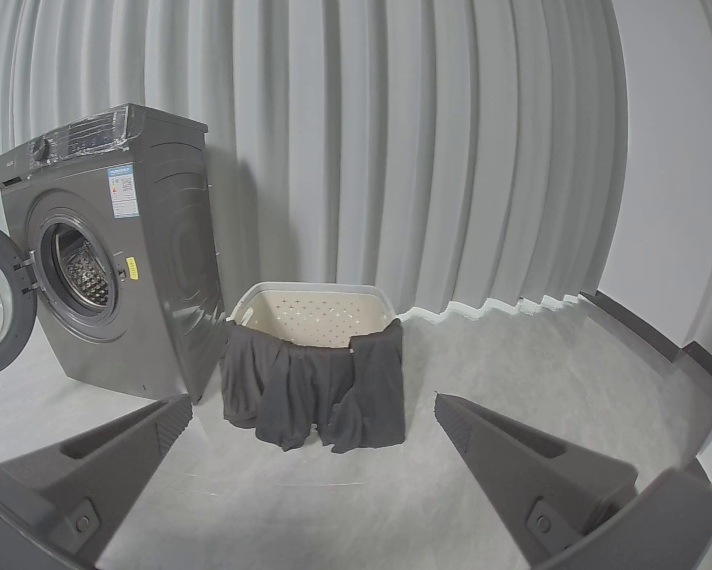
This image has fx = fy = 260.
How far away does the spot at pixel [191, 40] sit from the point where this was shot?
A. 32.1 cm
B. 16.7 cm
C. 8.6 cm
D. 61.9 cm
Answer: D.
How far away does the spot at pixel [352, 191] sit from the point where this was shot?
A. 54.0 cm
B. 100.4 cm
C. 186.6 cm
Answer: B.
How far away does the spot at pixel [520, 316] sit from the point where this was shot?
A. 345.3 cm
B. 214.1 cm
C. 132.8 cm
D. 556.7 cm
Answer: C.
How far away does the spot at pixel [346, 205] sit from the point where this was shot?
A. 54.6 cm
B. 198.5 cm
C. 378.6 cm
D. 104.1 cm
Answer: D.
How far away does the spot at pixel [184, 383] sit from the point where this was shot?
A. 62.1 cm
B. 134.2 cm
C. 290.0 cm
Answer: A.
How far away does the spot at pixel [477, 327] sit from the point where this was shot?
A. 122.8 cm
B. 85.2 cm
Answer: A.
